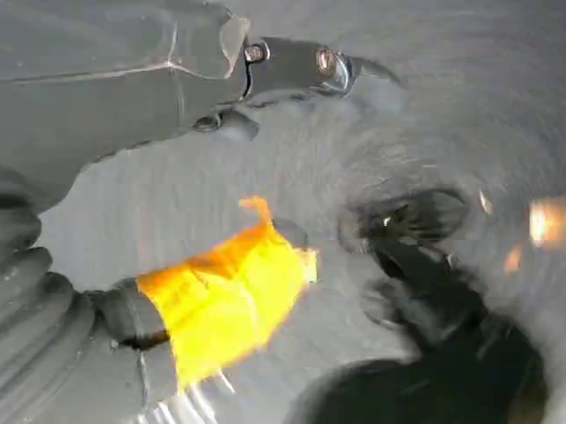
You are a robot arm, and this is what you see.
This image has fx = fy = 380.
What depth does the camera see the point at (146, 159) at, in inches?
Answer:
32.4in
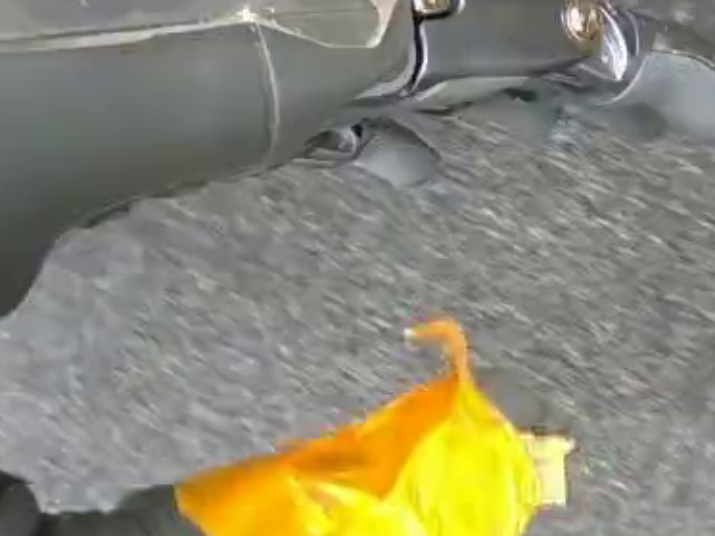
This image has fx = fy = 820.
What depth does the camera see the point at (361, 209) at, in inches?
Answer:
28.9in
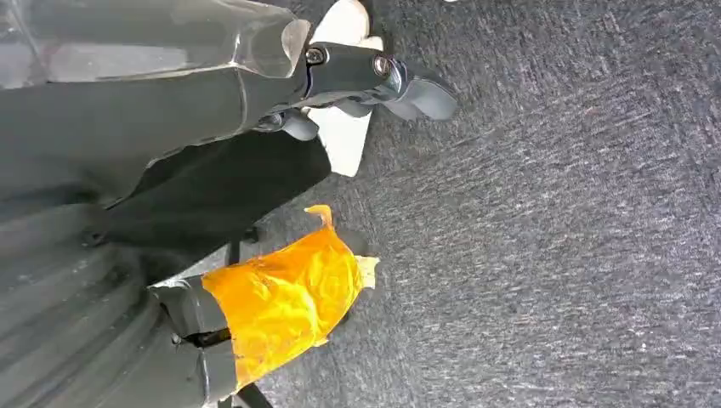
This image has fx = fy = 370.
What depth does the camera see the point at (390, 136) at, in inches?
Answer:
28.6in
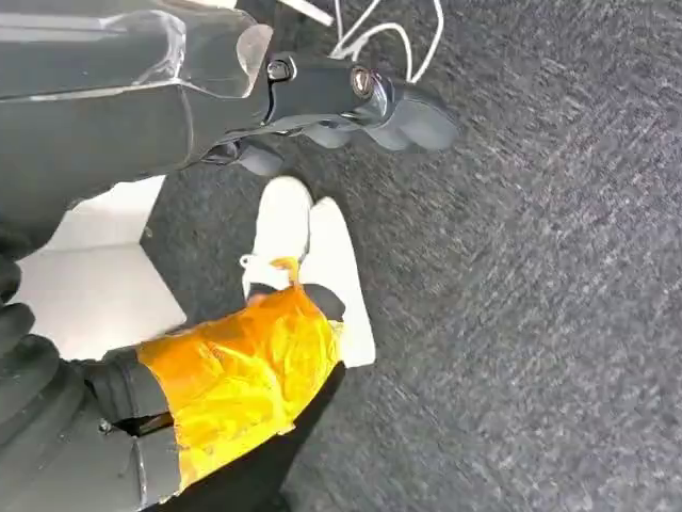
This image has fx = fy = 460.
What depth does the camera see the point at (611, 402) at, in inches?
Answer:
21.7in
